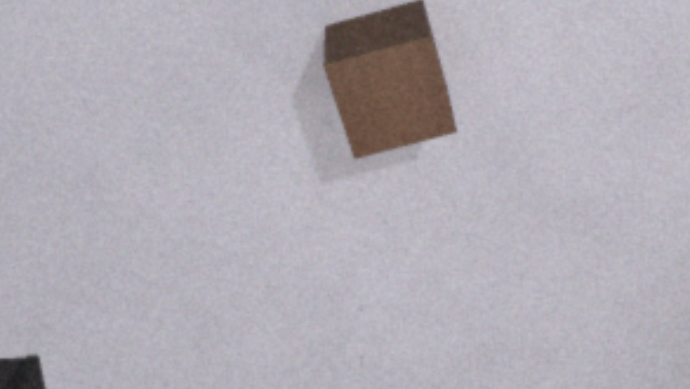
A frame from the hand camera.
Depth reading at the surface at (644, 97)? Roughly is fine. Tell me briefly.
Somewhere near 9 inches.

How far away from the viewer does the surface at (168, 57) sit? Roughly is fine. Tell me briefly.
Close to 9 inches.

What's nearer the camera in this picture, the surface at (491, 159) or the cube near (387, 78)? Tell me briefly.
The nearer one is the cube near (387, 78).

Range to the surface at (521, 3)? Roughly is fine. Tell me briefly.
9 inches, roughly.

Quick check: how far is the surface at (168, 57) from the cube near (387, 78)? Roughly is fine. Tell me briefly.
Just about 2 inches.

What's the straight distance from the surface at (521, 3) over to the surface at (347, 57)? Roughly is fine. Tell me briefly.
approx 2 inches

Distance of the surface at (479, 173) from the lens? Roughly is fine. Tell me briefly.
Approximately 10 inches.

